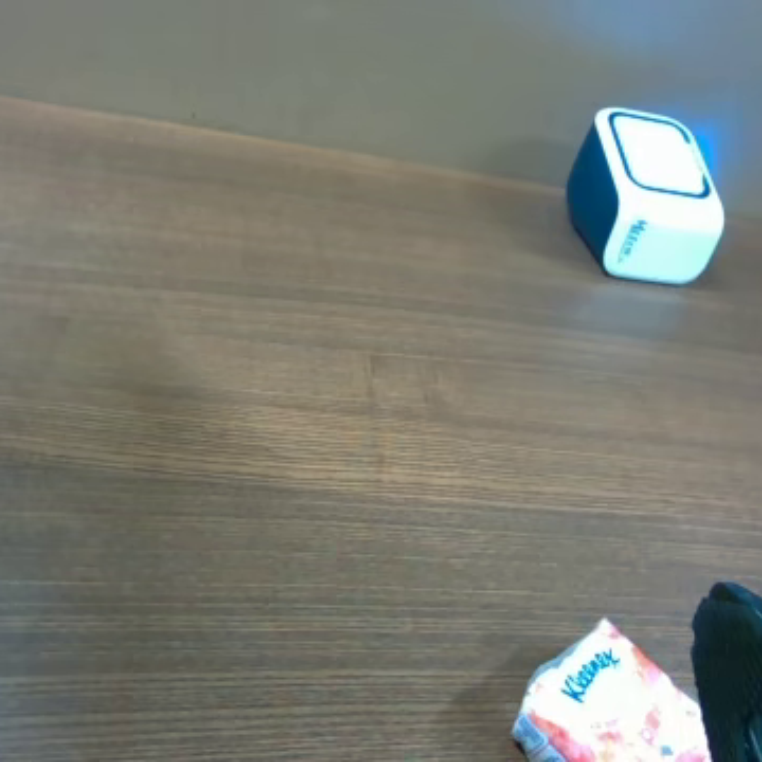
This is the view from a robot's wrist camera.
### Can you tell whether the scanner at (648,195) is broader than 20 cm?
nope

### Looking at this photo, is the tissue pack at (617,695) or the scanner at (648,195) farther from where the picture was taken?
the scanner

